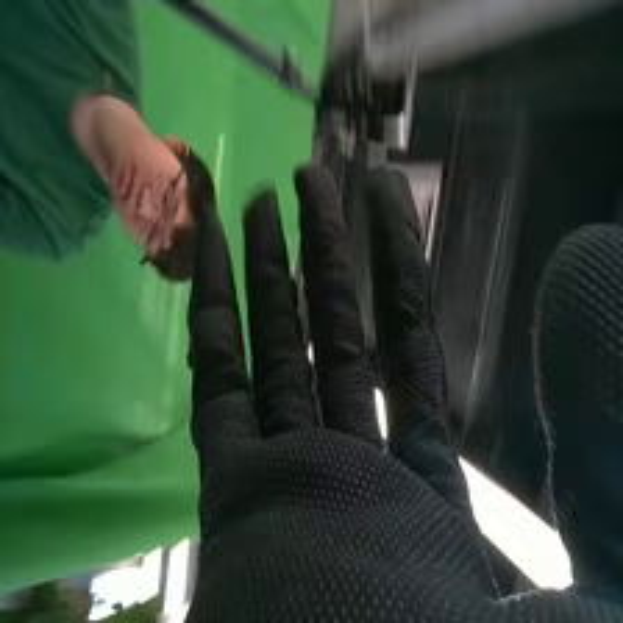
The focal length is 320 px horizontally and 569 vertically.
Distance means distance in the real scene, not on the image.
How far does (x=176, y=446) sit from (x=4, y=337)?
48.2 centimetres

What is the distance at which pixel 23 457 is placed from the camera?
2.775 ft

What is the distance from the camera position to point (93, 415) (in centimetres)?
93.6

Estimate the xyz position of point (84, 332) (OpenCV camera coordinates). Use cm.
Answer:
(-67.3, 3.8, 91.3)

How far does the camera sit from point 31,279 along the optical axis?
83.4cm

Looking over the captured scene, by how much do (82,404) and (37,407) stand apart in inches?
3.88

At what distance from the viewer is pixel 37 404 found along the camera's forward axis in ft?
2.81

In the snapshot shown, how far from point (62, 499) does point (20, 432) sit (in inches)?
5.74

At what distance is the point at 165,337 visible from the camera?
104.8 cm

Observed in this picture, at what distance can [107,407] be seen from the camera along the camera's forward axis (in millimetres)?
957

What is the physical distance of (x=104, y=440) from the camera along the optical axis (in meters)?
0.95

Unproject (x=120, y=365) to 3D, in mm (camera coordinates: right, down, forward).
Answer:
(-603, 99, 973)

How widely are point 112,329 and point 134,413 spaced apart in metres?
0.17

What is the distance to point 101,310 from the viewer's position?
3.066 ft

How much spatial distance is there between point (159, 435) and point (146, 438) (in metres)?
0.04

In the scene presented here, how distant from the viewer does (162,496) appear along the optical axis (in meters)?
1.03

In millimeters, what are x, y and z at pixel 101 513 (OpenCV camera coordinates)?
(-630, 339, 921)
